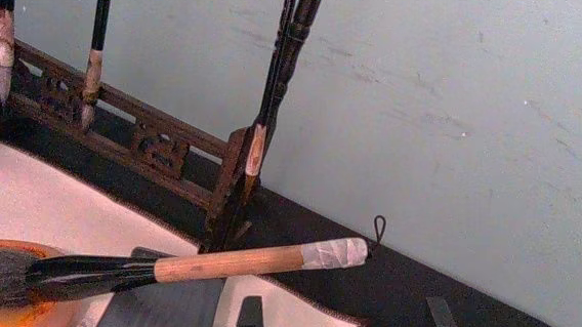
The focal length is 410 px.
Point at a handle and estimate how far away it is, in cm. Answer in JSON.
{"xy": [346, 252], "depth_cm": 20.5}
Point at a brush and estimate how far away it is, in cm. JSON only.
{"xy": [31, 279], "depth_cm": 20.9}
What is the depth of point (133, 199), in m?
0.378
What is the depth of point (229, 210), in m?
0.300
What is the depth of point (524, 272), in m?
0.449
